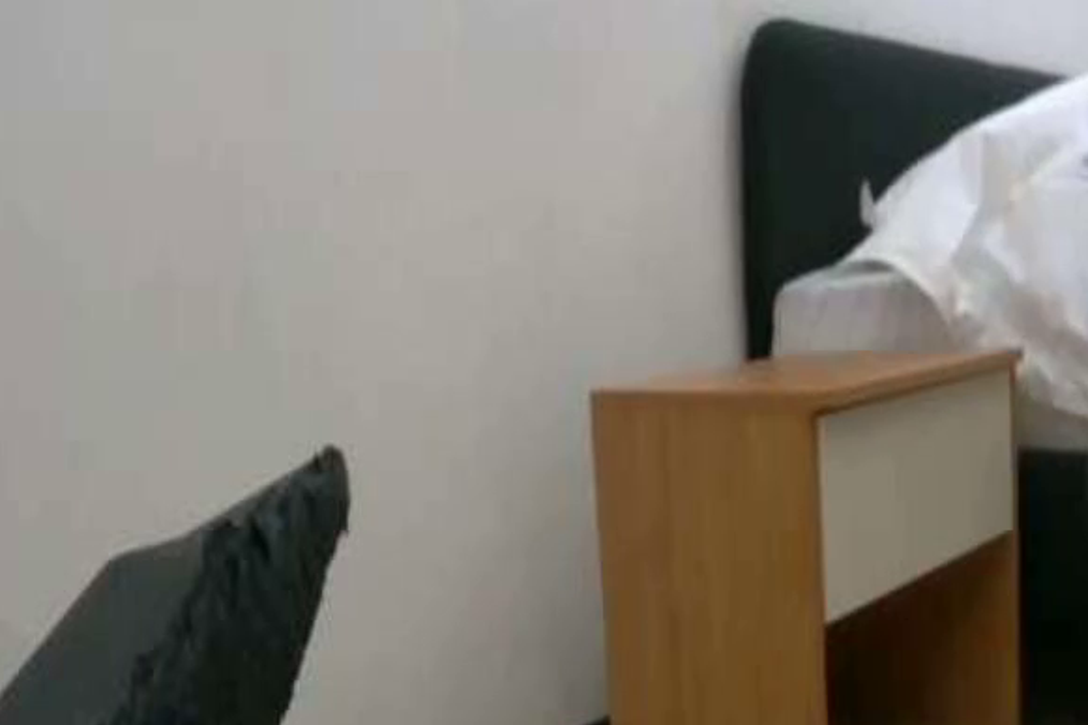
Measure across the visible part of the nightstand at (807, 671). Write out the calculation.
True size ≈ 49.1 cm
Opposite edges: (610, 676), (1018, 666)
Size in the image = √((1018 - 610)² + (676 - 666)²) = 408 px
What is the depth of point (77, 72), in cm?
90.0
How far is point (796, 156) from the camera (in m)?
1.51
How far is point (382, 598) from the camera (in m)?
1.14
